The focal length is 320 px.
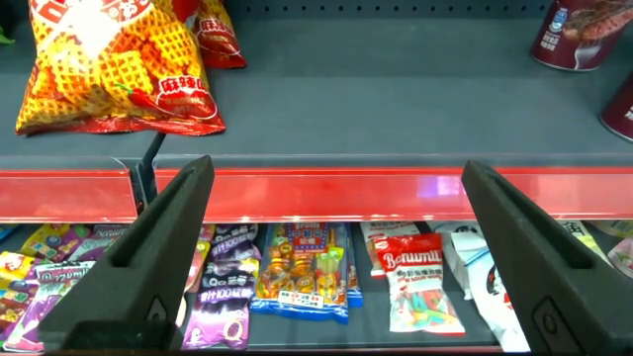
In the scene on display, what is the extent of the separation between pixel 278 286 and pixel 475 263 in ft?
1.153

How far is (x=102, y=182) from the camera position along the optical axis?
23.9cm

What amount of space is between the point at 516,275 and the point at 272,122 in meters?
0.218

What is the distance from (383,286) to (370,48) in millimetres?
422

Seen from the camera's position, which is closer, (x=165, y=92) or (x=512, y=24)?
(x=165, y=92)

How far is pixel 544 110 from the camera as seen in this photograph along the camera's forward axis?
0.291 meters

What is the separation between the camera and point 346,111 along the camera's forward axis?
28.9cm

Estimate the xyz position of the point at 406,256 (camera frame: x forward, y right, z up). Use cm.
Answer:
(64.0, 17.8, -14.7)

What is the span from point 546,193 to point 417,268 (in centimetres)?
41.4

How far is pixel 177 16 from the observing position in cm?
28.6

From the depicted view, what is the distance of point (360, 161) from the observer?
0.239 metres

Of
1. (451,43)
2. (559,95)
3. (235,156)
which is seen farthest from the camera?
(451,43)

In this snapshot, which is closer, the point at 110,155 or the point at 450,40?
the point at 110,155

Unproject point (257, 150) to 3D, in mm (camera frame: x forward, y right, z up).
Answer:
(246, -44, 24)

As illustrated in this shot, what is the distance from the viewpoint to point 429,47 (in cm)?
38.3

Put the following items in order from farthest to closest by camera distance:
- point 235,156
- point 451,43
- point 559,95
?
point 451,43, point 559,95, point 235,156

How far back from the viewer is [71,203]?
0.248 metres

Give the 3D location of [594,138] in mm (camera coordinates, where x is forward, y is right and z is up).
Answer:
(261, 227, 35)

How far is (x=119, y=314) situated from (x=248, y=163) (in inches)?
7.13

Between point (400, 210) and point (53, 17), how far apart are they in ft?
1.001

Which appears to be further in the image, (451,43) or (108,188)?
(451,43)

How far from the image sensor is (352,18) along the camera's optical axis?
44.7 cm

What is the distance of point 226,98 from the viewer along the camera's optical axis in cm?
30.4
